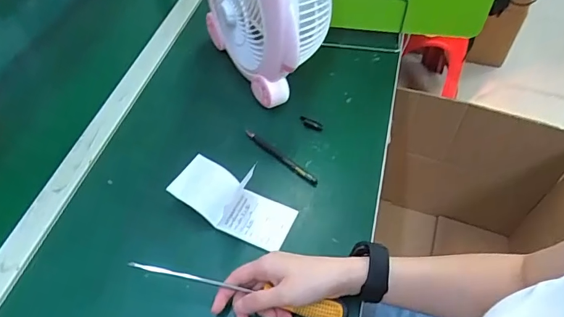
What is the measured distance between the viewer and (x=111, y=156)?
61.3cm

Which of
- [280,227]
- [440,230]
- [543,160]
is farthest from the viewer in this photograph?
[440,230]

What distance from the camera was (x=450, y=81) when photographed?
1.380m

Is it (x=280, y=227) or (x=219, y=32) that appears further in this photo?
(x=219, y=32)

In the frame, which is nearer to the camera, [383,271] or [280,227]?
[383,271]

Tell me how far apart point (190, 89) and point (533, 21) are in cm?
164.2

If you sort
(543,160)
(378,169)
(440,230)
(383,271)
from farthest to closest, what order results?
(440,230)
(543,160)
(378,169)
(383,271)

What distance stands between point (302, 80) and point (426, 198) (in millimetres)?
712

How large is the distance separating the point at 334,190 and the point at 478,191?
2.492ft

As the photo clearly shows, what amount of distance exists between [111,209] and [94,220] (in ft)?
0.083

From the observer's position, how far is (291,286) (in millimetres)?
438

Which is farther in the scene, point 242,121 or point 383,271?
point 242,121

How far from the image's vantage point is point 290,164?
596mm

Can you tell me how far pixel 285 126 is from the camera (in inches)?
24.99

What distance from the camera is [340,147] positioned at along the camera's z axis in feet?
2.066

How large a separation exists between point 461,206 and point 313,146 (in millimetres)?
772

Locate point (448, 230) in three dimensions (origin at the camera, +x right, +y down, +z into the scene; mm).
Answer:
(524, 226, 1335)

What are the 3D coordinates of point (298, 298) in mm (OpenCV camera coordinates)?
(17, 144, 438)

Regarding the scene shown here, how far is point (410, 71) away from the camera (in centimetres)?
155.4

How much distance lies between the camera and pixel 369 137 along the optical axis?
2.084ft

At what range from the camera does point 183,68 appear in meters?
0.704

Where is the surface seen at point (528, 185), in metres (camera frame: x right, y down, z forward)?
(0.646, 0.070, 1.115)

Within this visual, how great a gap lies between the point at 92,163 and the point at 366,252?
396 mm
